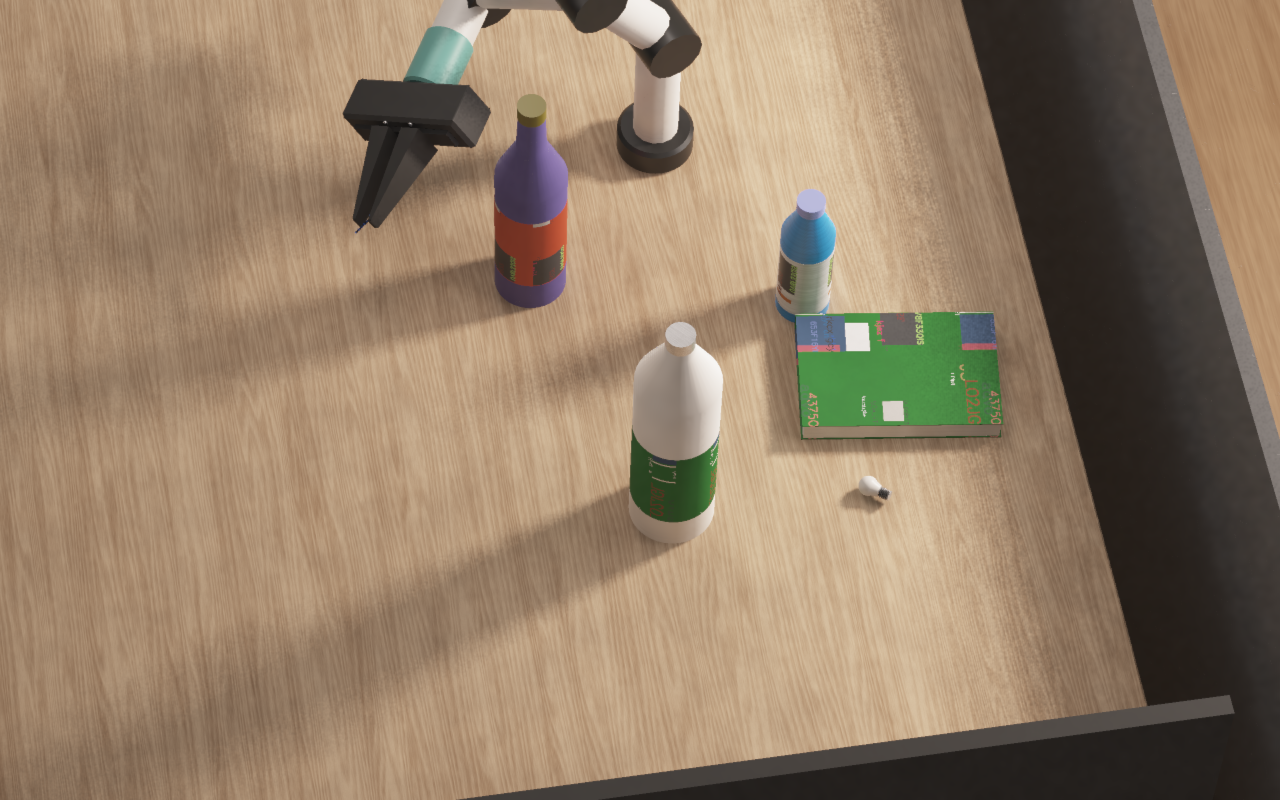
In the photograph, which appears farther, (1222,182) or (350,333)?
(1222,182)

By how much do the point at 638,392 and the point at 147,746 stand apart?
1.971ft

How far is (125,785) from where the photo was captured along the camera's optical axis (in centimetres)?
465.3

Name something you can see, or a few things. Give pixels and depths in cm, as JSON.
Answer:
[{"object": "bottle", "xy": [530, 213], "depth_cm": 484.6}]

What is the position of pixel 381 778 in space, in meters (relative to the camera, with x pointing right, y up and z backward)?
(-0.255, -0.374, -4.665)

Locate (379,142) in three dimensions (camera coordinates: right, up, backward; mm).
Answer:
(-273, 270, -4954)

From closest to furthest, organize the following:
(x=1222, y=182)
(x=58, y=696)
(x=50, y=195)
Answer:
(x=58, y=696)
(x=50, y=195)
(x=1222, y=182)

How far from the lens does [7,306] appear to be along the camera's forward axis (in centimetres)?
497.1

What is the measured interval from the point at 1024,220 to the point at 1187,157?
83.5 centimetres

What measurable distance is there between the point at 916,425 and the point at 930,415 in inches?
0.75

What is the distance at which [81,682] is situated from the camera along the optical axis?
15.478 feet

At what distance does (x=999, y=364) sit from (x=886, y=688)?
1.369 ft

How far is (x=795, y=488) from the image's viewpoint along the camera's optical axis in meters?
4.867

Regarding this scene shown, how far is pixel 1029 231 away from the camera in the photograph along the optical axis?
18.584ft

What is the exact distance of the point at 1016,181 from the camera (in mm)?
5704

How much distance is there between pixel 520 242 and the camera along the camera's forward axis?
16.045ft

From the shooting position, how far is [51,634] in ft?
15.578

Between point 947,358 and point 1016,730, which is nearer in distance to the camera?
point 1016,730
